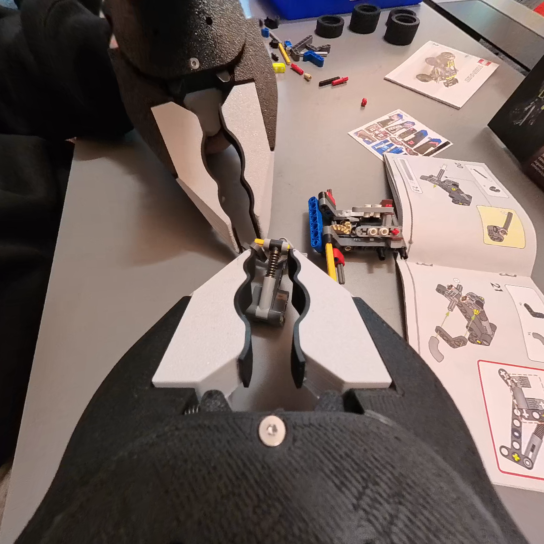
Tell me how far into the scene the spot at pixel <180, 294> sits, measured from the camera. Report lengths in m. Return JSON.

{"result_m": 0.172}

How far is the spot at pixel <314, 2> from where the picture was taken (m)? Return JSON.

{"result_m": 0.376}

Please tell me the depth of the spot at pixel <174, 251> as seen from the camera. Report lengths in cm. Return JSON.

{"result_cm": 18.9}

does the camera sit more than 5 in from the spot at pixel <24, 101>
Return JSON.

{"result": true}

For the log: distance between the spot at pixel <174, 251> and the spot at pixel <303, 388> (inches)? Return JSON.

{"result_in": 5.6}

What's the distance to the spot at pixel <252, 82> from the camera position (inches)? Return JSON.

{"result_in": 5.7}

